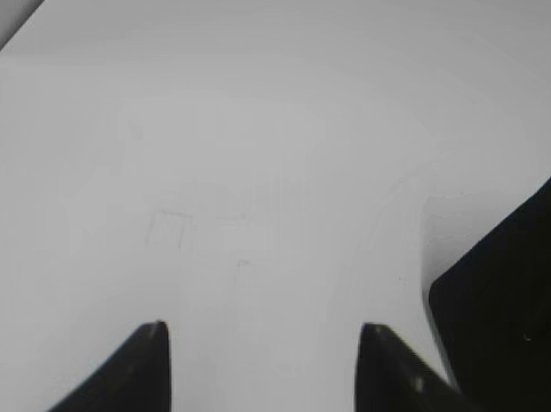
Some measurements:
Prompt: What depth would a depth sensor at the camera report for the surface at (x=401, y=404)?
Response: It's roughly 9.0 centimetres from the lens.

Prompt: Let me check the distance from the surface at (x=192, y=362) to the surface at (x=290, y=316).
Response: 6.8 centimetres or so.

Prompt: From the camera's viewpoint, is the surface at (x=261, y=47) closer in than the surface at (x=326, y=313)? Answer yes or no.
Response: No.

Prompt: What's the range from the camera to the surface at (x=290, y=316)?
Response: Roughly 34.8 centimetres.

